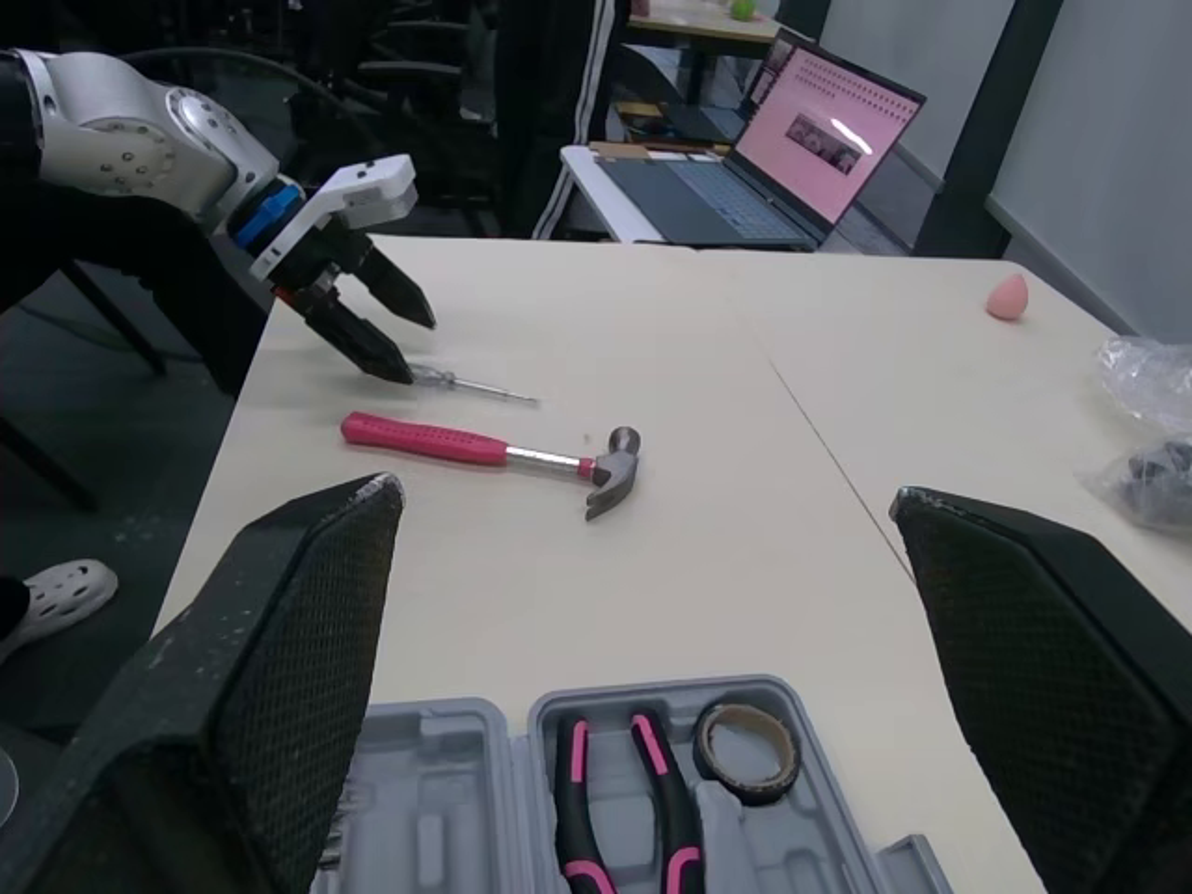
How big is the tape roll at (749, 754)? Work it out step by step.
Physical size ~ 4.3 cm
Edges: (698, 719), (792, 783)
Size in the image = sqrt((792 - 698)**2 + (783 - 719)**2) = 114 px
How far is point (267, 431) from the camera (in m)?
0.445
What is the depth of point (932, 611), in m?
0.093
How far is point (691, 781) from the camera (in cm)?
29.3
